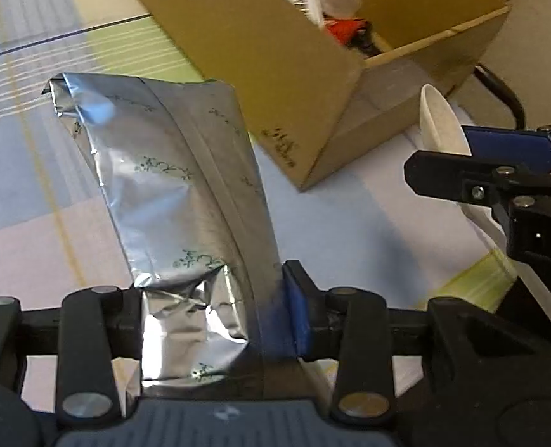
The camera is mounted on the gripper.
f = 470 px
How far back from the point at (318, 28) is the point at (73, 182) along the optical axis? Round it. ~6 centimeters
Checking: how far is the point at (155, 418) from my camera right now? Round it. ~6 centimeters
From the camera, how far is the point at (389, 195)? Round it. ~38 centimeters
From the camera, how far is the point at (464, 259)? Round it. ~37 centimeters
